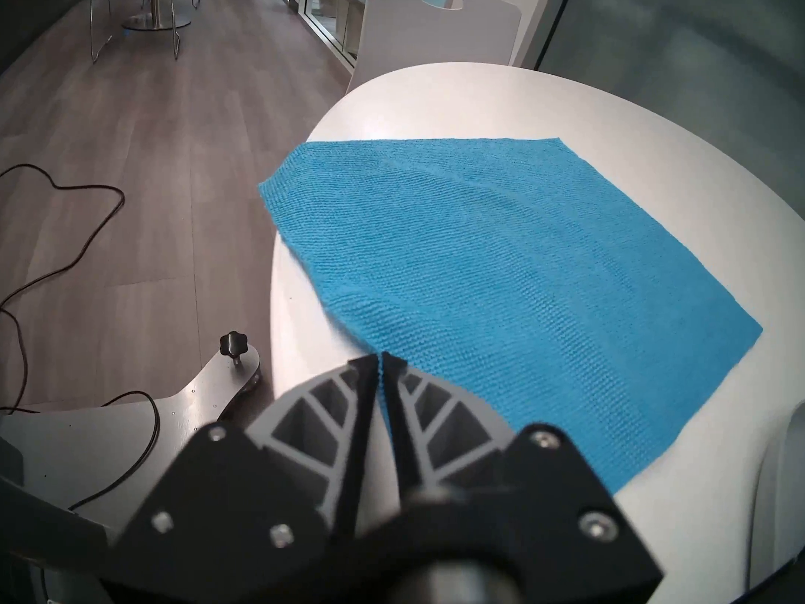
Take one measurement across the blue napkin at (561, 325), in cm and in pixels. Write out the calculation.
True size ≈ 24.2 cm
Edge pixels: (342, 142), (682, 427)
Apparent size = √((682 − 342)² + (427 − 142)²) = 444 px
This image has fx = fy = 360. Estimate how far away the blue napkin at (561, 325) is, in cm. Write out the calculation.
Distance from the camera = focal length × true size / apparent size = 360 × 24.2 / 444 = 19.6 cm
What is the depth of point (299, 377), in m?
0.12
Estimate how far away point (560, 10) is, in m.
0.99
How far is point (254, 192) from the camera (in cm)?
139.7
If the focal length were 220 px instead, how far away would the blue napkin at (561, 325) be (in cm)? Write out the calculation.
Distance from the camera = focal length × true size / apparent size = 220 × 24.2 / 444 = 12.0 cm
